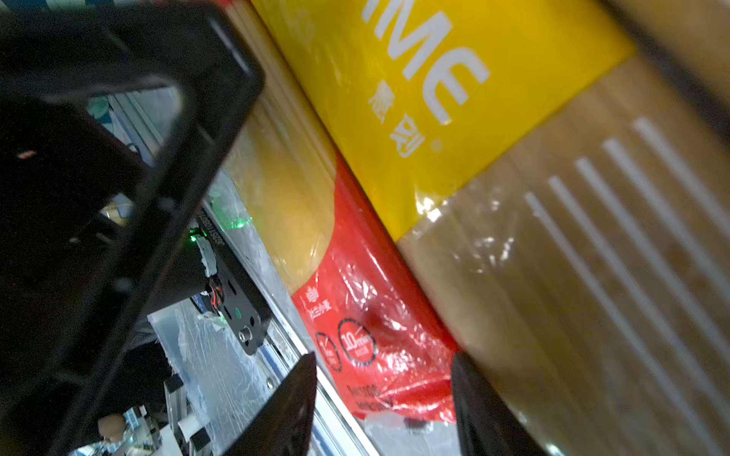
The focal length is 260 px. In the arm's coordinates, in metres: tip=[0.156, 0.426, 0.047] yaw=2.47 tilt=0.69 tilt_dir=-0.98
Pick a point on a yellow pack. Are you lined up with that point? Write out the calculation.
Yellow pack: at (429, 81)
Spot straight below the gripper: (387, 356)
Gap right in the picture: about 0.012 m
Gap up in the picture: about 0.088 m
Picture right, in the arm's axes = (cos(yaw), sin(yaw)) = (cos(2.47), sin(2.47)) = (-0.783, 0.622)
Picture up, in the arm's axes = (-sin(yaw), cos(yaw)) = (-0.622, -0.783)
Move = gap right * picture right + gap up * picture up = 0.012 * (-0.783, 0.622) + 0.088 * (-0.622, -0.783) = (-0.064, -0.061) m
Goal = tip + move = (0.156, 0.426) + (-0.064, -0.061) = (0.092, 0.365) m
Length of the move = sqrt((-0.064)^2 + (-0.061)^2) = 0.088 m
Lined up (within 0.02 m)? 0.088 >= 0.02, so no
